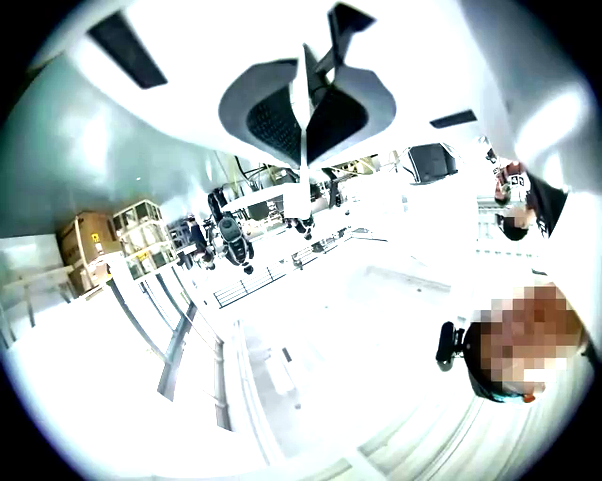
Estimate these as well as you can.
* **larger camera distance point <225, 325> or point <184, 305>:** Point <225, 325>
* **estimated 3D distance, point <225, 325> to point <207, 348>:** 1.78 m
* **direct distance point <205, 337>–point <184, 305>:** 1.25 m
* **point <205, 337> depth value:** 3.53 m
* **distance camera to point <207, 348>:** 3.24 m
